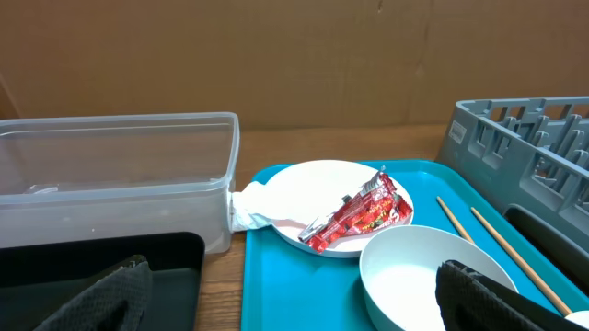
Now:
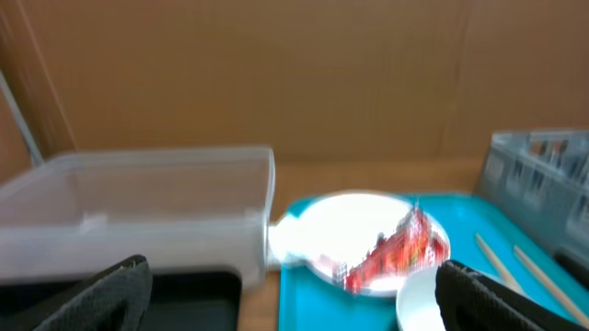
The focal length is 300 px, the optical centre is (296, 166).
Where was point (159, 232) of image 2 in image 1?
[112, 198]
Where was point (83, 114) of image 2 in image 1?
[23, 75]
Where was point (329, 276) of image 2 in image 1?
[295, 239]
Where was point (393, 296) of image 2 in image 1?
[357, 257]
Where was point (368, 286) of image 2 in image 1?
[333, 248]
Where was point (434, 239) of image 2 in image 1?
[399, 202]
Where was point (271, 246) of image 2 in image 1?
[236, 212]
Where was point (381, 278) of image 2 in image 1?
[346, 239]
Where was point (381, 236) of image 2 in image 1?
[347, 199]
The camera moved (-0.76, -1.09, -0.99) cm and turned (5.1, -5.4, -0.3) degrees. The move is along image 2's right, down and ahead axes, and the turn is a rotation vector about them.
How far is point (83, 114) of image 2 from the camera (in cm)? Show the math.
Same point in image 1: (23, 75)
Lens distortion: small
With the camera's turn undone = (23, 75) rotated by (-5.1, 5.4, 0.3) degrees = (76, 108)
Parallax in x = 76 - 83 = -7 px, too small to triangulate
Estimated depth ≈ 61.9 cm
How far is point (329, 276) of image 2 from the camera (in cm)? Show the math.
Same point in image 1: (295, 239)
Lens distortion: small
With the camera's turn undone = (295, 239) rotated by (-5.1, 5.4, 0.3) degrees = (323, 268)
Parallax in y = 268 - 276 = -8 px, too small to triangulate
Estimated depth ≈ 30.9 cm
